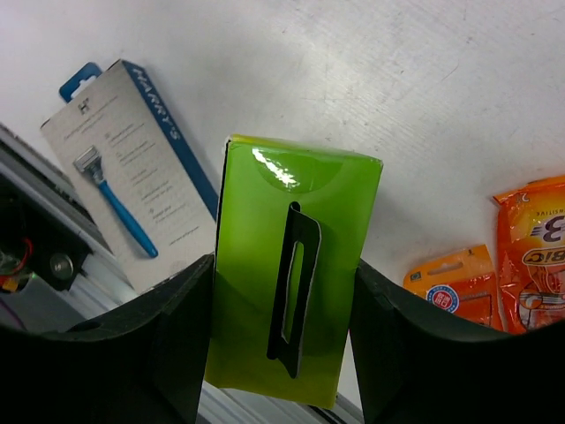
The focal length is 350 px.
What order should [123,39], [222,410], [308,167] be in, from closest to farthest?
1. [308,167]
2. [123,39]
3. [222,410]

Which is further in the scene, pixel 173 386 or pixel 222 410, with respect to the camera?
pixel 222 410

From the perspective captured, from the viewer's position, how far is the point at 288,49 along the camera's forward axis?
0.982 feet

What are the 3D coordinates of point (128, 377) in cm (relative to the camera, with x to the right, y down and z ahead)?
(-2.9, 3.1, 6.5)

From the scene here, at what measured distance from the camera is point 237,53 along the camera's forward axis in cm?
31.0

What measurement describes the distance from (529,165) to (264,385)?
0.27m

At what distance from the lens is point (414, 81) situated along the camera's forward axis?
28.1 centimetres

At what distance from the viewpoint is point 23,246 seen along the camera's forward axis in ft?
1.26

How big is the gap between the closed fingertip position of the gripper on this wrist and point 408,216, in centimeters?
18.8

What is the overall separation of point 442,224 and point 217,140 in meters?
0.21

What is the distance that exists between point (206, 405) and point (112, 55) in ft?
1.25

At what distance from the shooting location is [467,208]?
0.943 ft

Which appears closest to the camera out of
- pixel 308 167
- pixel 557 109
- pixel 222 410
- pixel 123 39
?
pixel 308 167

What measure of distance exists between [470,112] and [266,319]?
0.806 ft

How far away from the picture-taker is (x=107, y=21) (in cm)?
33.3

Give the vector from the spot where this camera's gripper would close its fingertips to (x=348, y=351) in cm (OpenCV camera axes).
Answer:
(6.7, 11.5, 18.1)

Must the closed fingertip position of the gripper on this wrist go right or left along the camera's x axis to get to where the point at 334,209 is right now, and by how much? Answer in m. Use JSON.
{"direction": "right", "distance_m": 0.021}

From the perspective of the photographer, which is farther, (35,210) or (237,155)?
(35,210)

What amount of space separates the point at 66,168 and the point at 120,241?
0.09 m

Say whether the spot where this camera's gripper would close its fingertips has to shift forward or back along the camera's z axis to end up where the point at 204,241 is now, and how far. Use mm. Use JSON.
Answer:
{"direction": "forward", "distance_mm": 160}

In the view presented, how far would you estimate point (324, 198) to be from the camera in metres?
0.12

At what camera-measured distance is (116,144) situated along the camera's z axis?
0.31 meters

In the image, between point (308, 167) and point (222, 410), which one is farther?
point (222, 410)

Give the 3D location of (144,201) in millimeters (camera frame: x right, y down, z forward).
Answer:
(-124, -8, 315)

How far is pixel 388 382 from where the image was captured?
79mm

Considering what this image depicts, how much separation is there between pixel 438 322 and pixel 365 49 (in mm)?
268

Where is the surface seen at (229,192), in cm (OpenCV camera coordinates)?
(-1.8, -0.7, 12.4)
